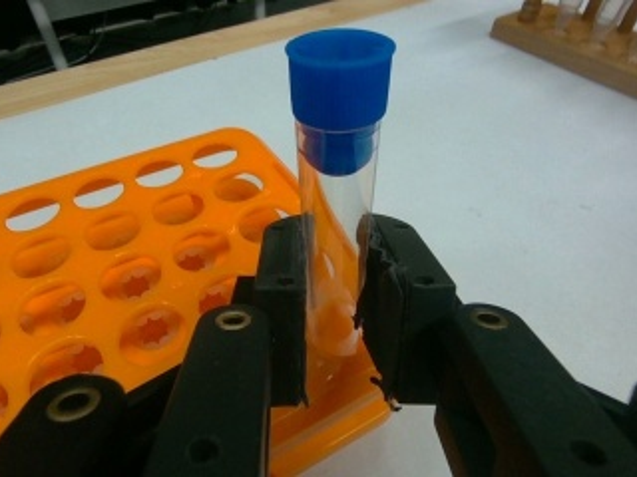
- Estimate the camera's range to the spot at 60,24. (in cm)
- I'd estimate 168.6 centimeters.
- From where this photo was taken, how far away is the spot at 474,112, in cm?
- I'd say 28.5 centimeters.
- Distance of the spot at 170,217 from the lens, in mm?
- It's 148 millimeters away.
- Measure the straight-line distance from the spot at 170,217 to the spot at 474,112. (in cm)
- About 21.8 centimeters apart.
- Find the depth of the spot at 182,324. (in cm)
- About 11.7 centimeters.
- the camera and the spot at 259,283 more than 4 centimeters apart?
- yep
